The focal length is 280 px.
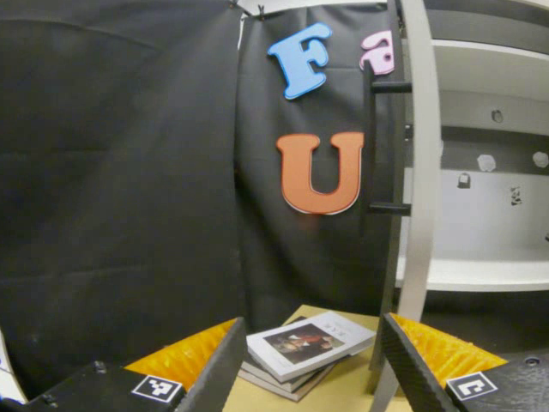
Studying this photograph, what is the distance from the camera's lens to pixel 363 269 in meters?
0.898

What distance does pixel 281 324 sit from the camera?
1.091 m

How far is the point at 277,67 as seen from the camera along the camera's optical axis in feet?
3.149

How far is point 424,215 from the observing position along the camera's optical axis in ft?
0.447

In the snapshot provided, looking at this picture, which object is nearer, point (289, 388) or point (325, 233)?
point (289, 388)

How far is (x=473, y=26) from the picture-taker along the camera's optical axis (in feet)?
1.227

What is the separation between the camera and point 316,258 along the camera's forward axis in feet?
3.164

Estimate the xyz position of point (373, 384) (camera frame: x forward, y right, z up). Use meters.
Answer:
(0.454, 0.196, -0.450)

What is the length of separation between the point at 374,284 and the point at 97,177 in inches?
37.75

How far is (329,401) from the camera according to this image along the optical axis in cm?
42.0

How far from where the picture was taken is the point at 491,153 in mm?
485

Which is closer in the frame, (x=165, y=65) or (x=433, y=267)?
(x=433, y=267)

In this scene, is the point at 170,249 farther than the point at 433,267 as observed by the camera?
Yes

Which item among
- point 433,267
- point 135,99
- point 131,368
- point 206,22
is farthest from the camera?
point 206,22

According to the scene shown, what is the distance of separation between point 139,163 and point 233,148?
0.394 m

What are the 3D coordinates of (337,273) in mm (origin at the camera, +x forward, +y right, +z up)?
(940, 221, -277)

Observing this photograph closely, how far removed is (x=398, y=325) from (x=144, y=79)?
871mm

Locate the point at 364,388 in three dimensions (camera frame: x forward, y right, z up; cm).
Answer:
(44.3, 17.3, -45.1)

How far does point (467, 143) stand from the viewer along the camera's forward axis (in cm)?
51.1

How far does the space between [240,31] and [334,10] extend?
407mm

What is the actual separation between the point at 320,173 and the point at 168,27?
2.608 ft

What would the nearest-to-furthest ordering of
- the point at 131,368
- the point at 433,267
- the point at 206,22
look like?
the point at 131,368 < the point at 433,267 < the point at 206,22

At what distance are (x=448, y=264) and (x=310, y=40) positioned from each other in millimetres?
992
